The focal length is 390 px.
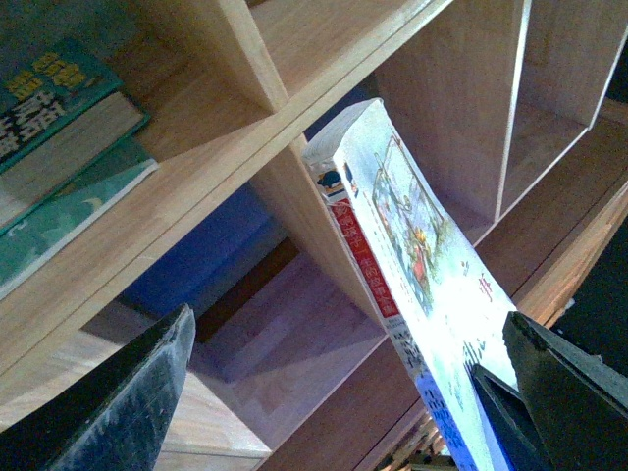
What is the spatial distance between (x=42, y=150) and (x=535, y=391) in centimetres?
36.8

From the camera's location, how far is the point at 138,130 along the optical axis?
359mm

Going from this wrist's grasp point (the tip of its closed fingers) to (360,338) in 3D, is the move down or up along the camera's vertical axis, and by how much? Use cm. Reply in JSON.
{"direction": "down", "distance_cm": 18.1}

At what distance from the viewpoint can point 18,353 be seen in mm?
290

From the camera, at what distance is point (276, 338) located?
2.907ft

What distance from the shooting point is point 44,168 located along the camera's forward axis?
1.054ft

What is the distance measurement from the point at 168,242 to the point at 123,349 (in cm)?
24.4

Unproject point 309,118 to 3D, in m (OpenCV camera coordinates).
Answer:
(-0.004, -0.105, 0.335)

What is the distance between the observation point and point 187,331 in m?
0.097

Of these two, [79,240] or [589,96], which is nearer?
[79,240]

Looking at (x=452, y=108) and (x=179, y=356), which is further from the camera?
(x=452, y=108)

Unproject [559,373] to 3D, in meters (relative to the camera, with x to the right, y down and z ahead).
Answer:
(0.052, 0.028, 0.082)

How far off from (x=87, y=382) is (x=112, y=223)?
26.3 centimetres

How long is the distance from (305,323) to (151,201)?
2.047 ft

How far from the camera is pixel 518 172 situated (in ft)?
2.714

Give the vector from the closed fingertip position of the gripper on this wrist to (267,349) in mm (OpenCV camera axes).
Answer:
(-113, 222, 776)

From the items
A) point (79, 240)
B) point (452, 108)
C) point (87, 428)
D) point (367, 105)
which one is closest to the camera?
point (87, 428)

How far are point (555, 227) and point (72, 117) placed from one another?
979mm

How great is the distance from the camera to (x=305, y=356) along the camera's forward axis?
0.840 m

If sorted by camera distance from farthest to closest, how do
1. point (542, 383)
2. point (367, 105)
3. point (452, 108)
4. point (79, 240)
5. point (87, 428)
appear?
point (452, 108) → point (79, 240) → point (367, 105) → point (542, 383) → point (87, 428)

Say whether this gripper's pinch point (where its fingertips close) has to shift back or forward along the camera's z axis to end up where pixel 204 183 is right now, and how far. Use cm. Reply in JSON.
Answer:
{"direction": "forward", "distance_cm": 20.3}

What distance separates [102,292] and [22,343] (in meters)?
0.066

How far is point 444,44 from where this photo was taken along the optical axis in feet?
1.851

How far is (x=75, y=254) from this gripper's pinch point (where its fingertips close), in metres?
0.277

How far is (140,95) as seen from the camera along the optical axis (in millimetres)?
391

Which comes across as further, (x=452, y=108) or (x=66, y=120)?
(x=452, y=108)

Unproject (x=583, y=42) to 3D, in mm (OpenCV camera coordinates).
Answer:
(505, -372, 728)
